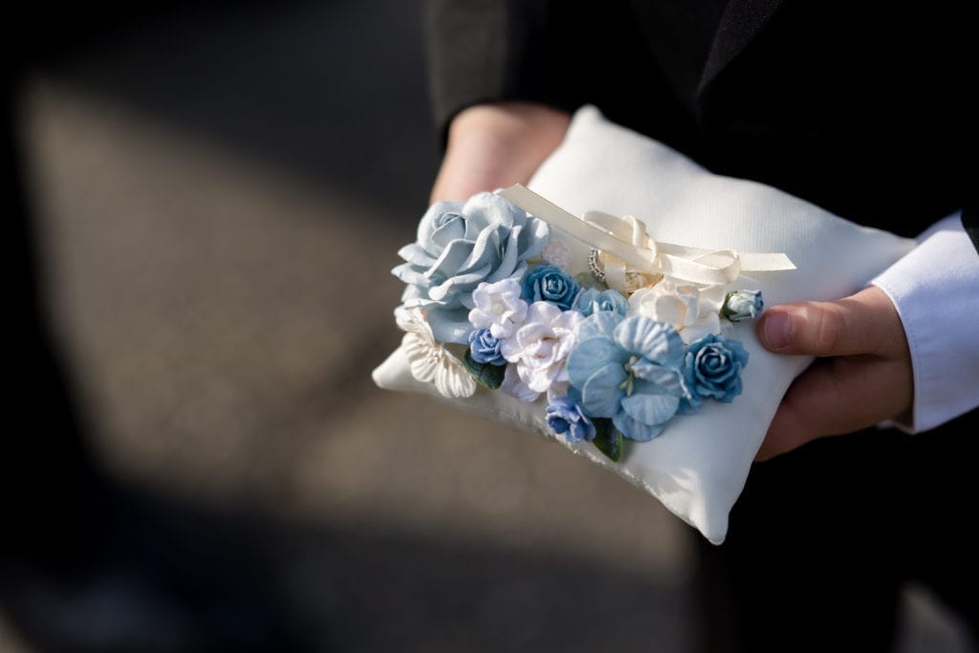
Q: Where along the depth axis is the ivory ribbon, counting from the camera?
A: It's 432 millimetres away.
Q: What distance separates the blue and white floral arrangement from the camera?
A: Looks like 421 millimetres.
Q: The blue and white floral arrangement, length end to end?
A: Somewhere around 116 millimetres.
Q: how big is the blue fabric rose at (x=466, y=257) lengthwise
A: It's 49 millimetres long.
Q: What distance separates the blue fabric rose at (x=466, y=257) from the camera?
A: Close to 428 millimetres.
